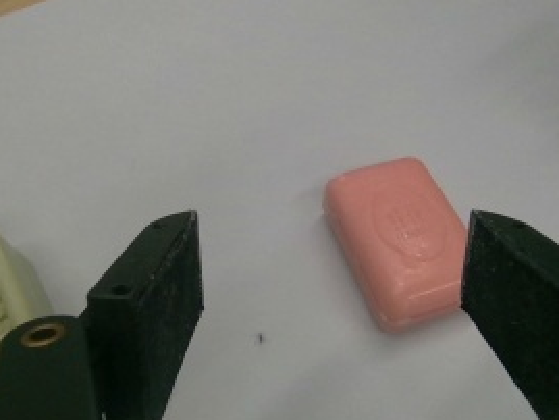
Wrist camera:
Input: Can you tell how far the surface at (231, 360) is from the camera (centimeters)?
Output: 19.4 centimeters
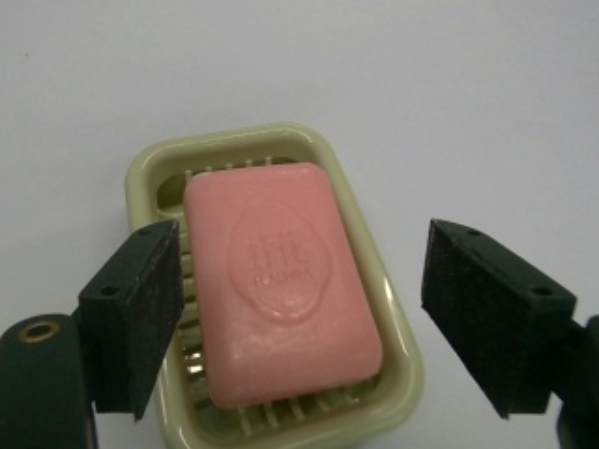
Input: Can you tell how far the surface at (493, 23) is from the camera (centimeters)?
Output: 28.5 centimeters
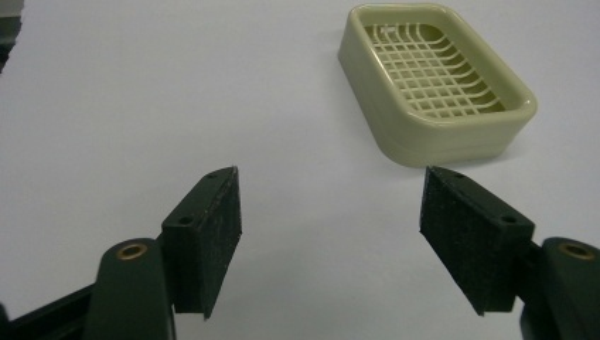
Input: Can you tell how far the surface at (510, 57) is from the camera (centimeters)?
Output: 24.6 centimeters
